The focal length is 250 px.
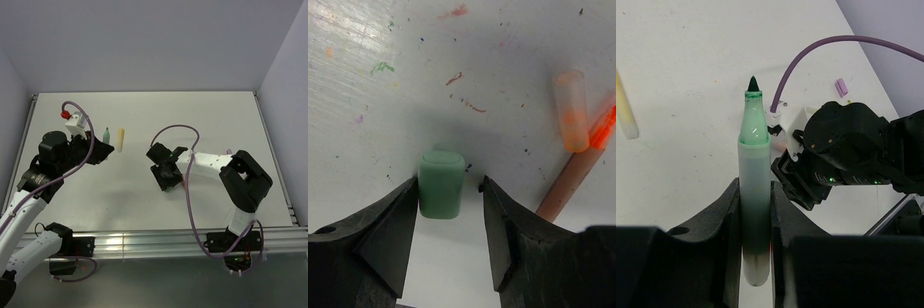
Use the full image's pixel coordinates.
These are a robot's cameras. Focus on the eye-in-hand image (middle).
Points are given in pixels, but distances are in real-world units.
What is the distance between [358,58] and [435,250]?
0.473 ft

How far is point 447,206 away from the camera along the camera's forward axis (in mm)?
137

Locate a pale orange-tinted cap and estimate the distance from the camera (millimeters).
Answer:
(570, 110), 115 millimeters

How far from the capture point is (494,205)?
105 mm

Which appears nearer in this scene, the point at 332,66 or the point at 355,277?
the point at 355,277

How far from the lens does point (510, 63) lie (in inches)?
4.33

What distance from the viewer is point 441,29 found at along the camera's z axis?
3.98 inches

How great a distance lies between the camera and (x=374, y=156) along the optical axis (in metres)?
0.14

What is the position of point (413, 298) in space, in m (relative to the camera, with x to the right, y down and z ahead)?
(-0.046, 0.137, 0.238)

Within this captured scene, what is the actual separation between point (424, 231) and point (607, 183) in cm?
12.3

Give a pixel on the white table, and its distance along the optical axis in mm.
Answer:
(344, 77), 112 mm

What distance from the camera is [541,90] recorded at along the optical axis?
11.7 cm

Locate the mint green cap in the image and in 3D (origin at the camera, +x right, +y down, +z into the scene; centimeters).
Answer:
(441, 184), at (-1.1, 1.5, 12.9)

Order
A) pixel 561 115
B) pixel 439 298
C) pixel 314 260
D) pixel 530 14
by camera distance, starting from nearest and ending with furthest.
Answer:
pixel 314 260, pixel 530 14, pixel 561 115, pixel 439 298

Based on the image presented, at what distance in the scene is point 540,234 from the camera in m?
0.07

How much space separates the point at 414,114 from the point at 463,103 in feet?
0.08

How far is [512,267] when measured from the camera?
0.216ft

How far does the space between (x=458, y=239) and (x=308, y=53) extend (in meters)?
0.14

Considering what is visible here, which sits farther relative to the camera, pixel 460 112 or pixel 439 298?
pixel 439 298

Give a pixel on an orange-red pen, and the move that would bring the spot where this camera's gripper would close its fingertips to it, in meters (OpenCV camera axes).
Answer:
(579, 167), offset (0.070, -0.011, -0.014)

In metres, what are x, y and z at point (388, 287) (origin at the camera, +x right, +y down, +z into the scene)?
(-0.026, 0.048, 0.090)
